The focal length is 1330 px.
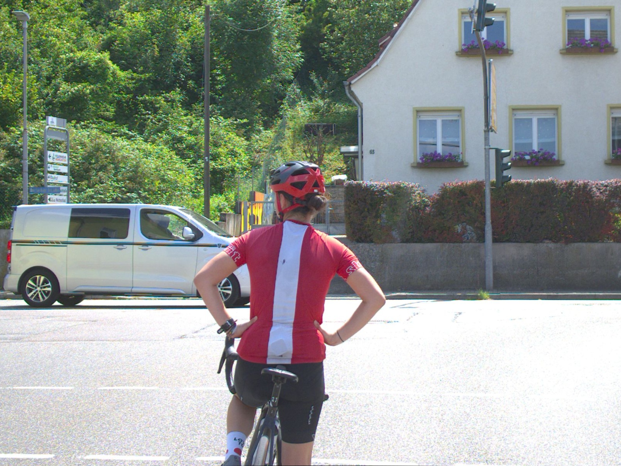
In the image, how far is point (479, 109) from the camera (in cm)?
3554

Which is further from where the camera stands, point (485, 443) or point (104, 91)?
point (104, 91)

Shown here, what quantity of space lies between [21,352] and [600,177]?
2310 centimetres

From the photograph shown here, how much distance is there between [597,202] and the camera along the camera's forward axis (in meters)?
30.0

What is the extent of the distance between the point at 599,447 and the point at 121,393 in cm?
448

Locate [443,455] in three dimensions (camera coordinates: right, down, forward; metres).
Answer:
(0.83, 1.38, 8.32)

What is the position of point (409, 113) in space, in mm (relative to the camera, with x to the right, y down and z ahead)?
(2667, -3174, 35706)

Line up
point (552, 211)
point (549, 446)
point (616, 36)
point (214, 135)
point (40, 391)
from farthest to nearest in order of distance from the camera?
point (214, 135), point (616, 36), point (552, 211), point (40, 391), point (549, 446)

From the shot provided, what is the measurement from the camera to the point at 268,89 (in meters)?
56.0

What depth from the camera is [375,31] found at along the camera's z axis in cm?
6039

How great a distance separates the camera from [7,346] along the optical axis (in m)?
16.0

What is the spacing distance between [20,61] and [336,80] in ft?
93.9

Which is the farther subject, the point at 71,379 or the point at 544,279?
the point at 544,279

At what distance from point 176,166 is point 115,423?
96.2 feet

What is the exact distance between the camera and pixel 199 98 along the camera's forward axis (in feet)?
185

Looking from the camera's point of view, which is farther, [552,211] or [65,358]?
[552,211]

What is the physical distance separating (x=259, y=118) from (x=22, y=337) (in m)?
38.0

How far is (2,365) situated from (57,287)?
398 inches

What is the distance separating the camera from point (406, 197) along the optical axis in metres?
30.4

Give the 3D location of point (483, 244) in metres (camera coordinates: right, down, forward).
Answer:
(3.95, 0.27, 30.27)

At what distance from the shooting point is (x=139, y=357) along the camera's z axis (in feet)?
46.8

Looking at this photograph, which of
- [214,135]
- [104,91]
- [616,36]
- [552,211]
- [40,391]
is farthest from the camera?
[214,135]

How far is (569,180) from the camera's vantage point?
3009 cm
